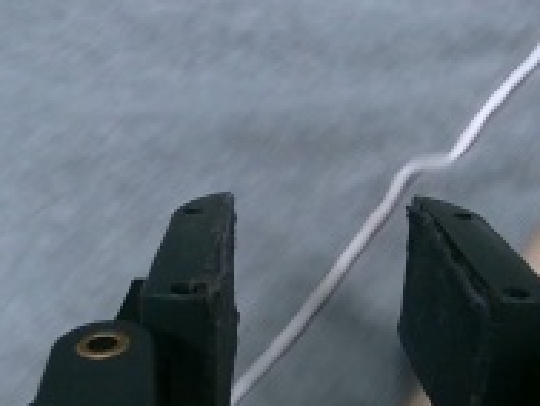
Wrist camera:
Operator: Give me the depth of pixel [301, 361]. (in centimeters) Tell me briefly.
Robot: Looking through the camera, pixel [301, 361] is about 11.0 cm away.
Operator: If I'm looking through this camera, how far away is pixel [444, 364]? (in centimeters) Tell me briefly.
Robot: The estimated depth of pixel [444, 364] from the camera is 8.4 cm.
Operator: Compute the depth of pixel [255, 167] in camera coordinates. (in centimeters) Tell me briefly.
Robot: The depth of pixel [255, 167] is 14.2 cm.
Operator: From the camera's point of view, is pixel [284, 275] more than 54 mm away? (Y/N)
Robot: Y
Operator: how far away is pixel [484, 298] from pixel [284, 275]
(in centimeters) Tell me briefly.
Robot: From pixel [284, 275] to pixel [484, 298] it is 5.2 cm.
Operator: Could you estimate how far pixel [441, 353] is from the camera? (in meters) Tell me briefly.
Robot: Pixel [441, 353] lies at roughly 0.086 m from the camera.
